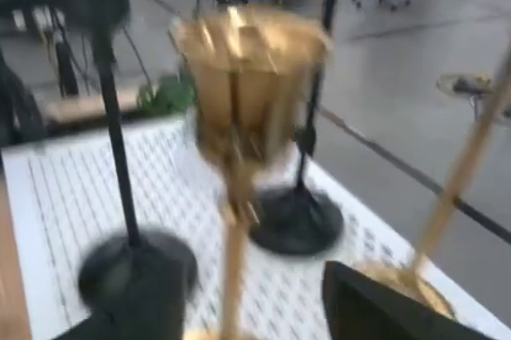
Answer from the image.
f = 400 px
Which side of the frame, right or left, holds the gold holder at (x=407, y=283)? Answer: Right.
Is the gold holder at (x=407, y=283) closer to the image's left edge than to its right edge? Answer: No.
